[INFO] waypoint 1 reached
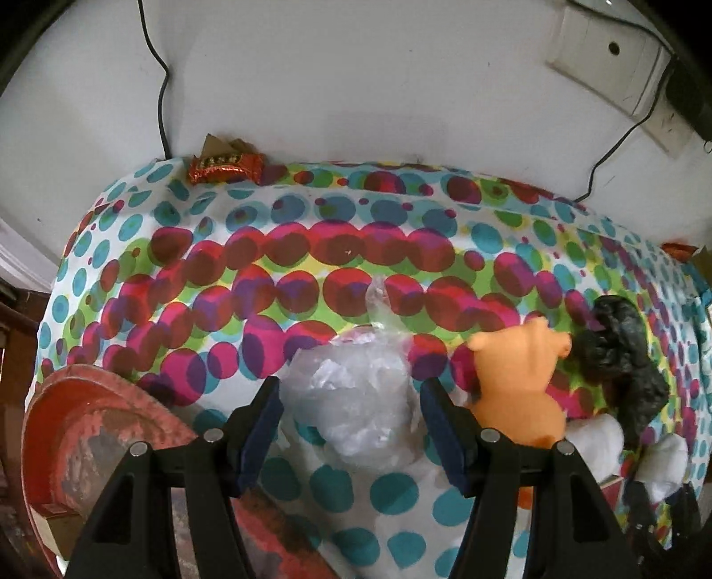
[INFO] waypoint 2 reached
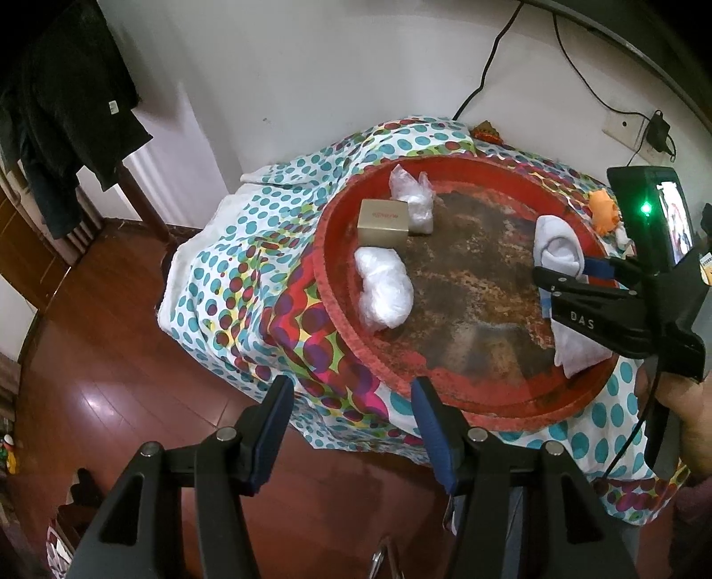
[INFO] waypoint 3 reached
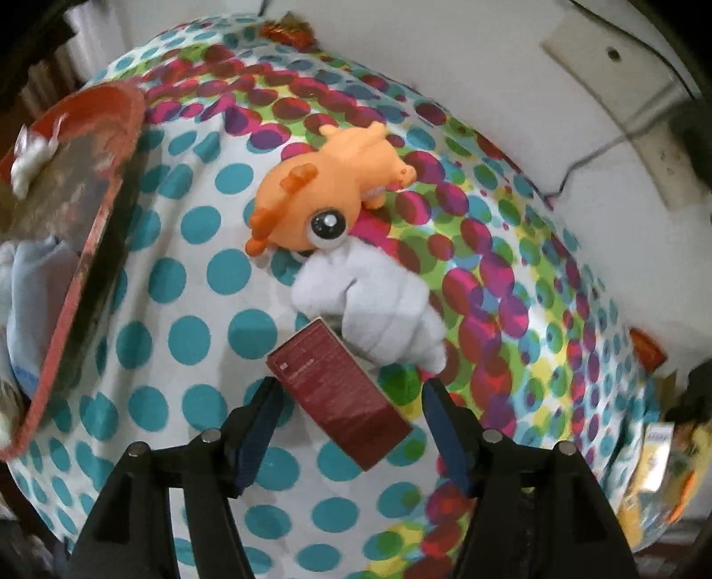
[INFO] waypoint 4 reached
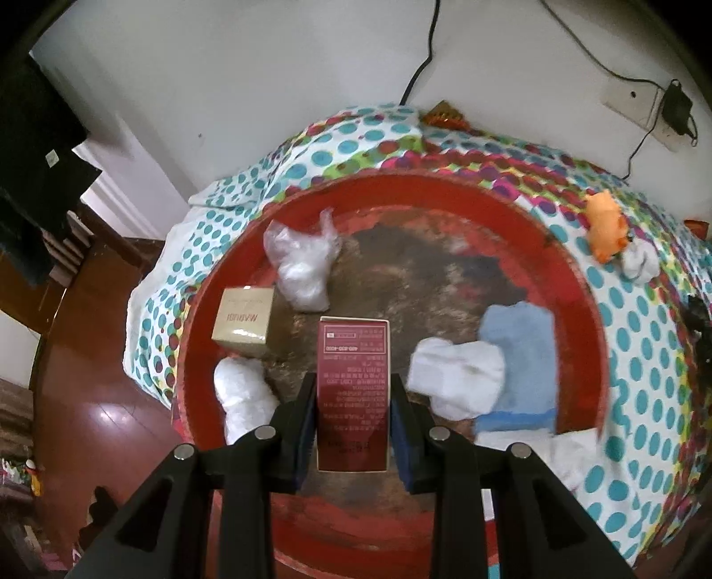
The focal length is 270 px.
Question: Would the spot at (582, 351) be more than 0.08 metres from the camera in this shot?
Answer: yes

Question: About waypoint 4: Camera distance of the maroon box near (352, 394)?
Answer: 0.10 metres

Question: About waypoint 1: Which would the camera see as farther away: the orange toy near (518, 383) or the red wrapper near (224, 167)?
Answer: the red wrapper

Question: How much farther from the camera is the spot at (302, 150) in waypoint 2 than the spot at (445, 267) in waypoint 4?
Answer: 0.38 metres

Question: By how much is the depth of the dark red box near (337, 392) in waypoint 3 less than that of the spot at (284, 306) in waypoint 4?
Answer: 0.10 metres

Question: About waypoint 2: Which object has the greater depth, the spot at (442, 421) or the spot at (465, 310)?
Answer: the spot at (465, 310)

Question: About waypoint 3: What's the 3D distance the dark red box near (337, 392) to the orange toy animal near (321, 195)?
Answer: 0.07 metres

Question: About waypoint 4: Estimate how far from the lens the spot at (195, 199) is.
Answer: 0.55 metres

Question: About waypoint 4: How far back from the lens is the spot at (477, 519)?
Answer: 0.04 metres

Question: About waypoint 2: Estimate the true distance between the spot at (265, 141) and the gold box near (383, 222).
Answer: 0.59 metres

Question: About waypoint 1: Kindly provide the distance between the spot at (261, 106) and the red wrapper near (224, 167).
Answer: 0.06 metres

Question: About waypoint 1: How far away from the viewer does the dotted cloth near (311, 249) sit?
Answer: 0.16 metres

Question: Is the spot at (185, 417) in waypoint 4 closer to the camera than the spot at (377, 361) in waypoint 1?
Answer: no

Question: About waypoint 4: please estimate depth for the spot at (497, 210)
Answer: 0.21 metres

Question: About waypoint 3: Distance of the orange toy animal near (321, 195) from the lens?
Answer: 0.10 metres

